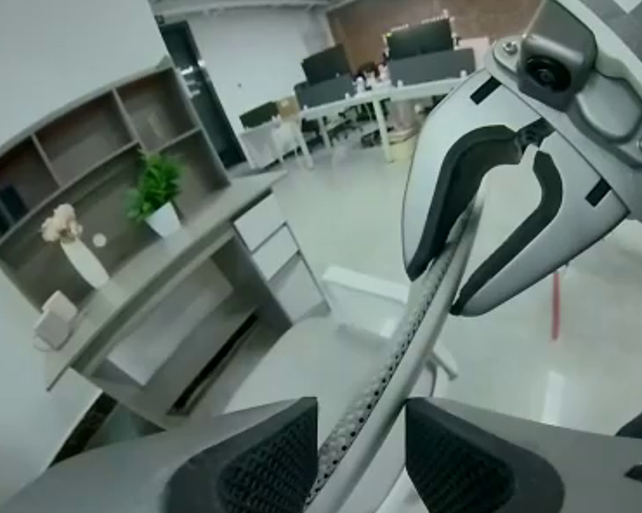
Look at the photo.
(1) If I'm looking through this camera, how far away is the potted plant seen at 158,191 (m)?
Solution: That's 0.815 m.
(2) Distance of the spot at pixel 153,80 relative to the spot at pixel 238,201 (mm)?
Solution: Close to 646 mm.
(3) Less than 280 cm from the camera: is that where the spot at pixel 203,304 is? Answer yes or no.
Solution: yes
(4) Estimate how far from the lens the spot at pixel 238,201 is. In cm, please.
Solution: The spot at pixel 238,201 sits about 90.3 cm away.
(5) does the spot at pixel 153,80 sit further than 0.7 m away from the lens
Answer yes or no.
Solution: yes
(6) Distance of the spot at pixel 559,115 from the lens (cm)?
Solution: It's roughly 7.5 cm from the lens.
